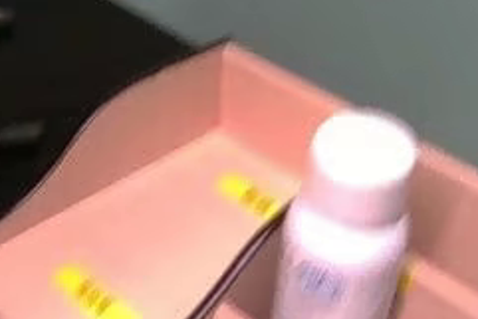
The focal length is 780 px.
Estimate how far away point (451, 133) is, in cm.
53.2
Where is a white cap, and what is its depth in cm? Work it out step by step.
Pixel: (361, 161)
Edge pixels: (348, 222), (372, 112)
Apparent span = sqrt((372 - 348)**2 + (222 - 112)**2) = 113 px
Real span ~ 4.0 cm
Distance = focal length * real span / apparent span = 780 * 4.0 / 113 = 27.6 cm
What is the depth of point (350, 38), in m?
0.56
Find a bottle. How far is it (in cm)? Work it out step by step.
Pixel: (344, 238)
Edge pixels: (281, 235), (401, 263)
Apparent span = sqrt((401 - 281)**2 + (263 - 235)**2) = 123 px
Real span ~ 4.3 cm
Distance = focal length * real span / apparent span = 780 * 4.3 / 123 = 27.3 cm
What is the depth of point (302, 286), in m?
0.28
